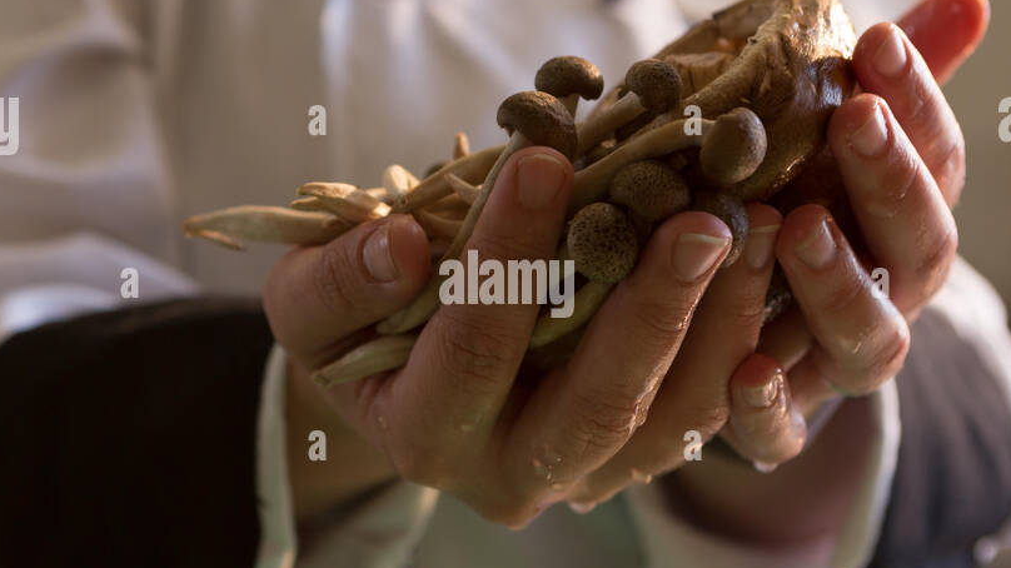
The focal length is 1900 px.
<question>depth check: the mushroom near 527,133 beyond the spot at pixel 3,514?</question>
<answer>No.</answer>
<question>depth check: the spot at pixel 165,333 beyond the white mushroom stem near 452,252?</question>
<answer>Yes.</answer>
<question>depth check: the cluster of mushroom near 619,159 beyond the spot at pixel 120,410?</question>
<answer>No.</answer>
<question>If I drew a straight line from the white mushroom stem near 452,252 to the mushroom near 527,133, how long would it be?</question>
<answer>approx 3.3 centimetres</answer>
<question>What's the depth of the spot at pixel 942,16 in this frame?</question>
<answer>Depth: 44.8 centimetres.</answer>
